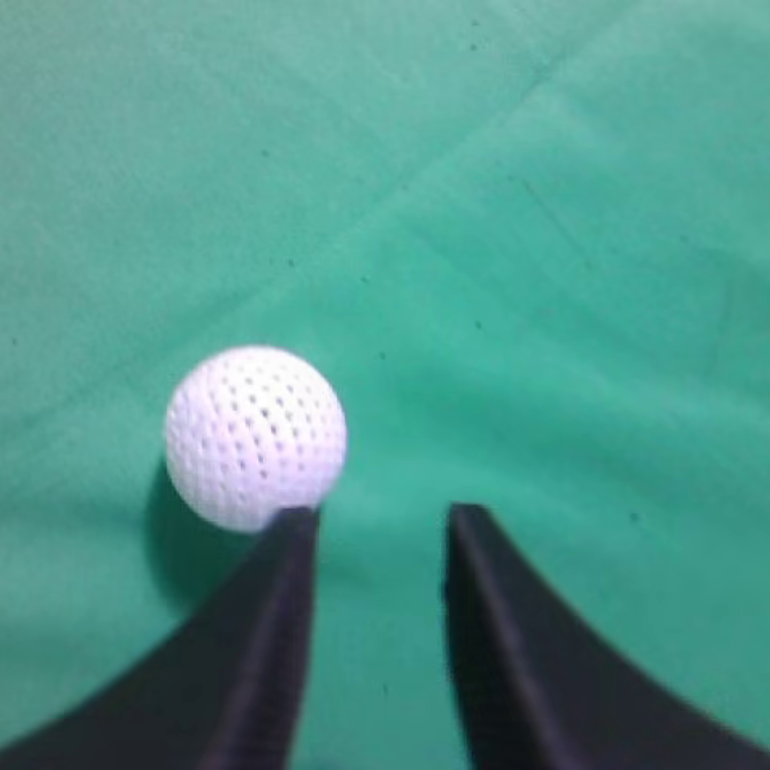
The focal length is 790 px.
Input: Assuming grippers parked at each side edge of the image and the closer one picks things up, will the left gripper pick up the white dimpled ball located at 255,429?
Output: yes
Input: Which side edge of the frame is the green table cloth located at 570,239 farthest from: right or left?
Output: left
